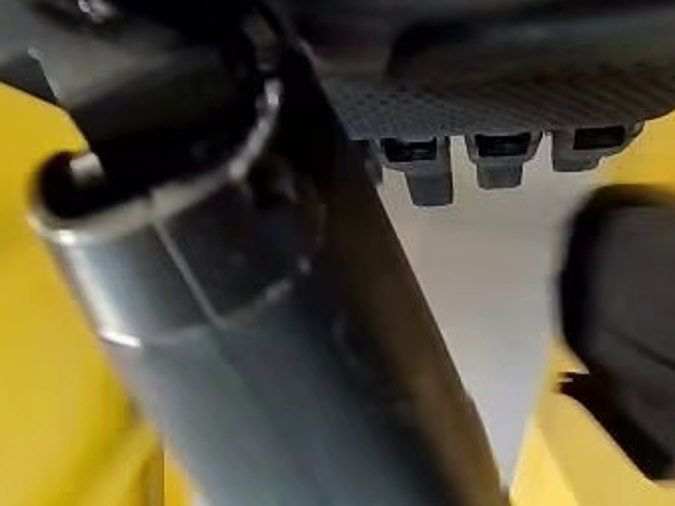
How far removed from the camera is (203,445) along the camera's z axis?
6.3cm

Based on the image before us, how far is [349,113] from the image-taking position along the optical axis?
0.281 ft

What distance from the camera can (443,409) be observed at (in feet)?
0.23

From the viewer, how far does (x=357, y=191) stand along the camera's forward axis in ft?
0.21

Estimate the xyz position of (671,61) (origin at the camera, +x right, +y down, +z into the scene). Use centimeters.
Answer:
(3.7, -2.1, 6.5)

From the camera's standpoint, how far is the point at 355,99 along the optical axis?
0.08m

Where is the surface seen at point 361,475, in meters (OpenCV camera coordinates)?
(0.002, 0.025, 0.065)

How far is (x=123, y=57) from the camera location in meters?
0.06

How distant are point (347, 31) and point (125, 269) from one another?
0.03 metres

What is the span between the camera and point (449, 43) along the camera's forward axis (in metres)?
0.07

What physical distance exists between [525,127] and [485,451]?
1.82 inches

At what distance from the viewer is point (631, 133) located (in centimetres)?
10.2

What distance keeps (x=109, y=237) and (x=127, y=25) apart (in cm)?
1.8

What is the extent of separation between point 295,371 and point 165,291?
0.01 metres

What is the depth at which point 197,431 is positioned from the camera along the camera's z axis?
0.06 metres

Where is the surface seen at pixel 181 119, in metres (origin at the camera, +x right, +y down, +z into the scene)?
(-0.013, -0.011, 0.057)
